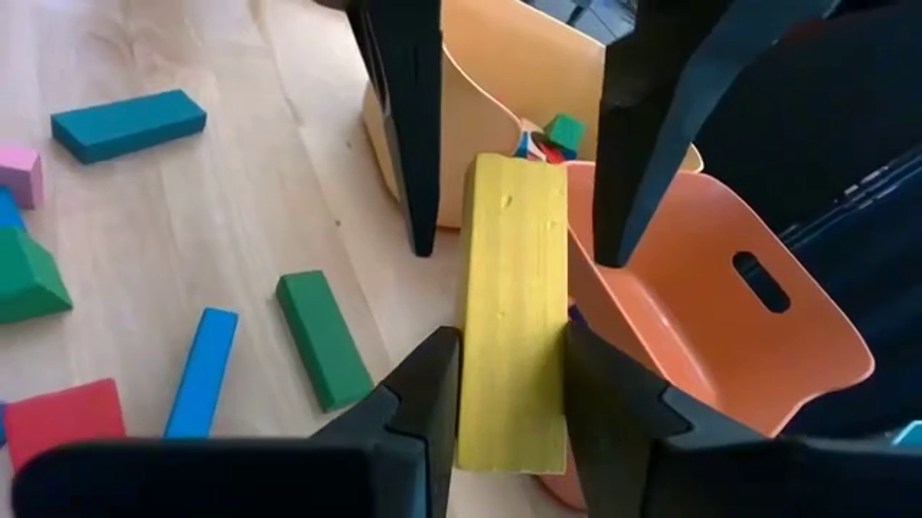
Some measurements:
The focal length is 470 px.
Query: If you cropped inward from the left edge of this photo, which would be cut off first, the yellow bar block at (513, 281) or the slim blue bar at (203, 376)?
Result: the slim blue bar
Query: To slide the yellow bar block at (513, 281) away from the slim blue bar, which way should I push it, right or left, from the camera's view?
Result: right
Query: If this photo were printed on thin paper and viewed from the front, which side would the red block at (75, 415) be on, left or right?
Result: left
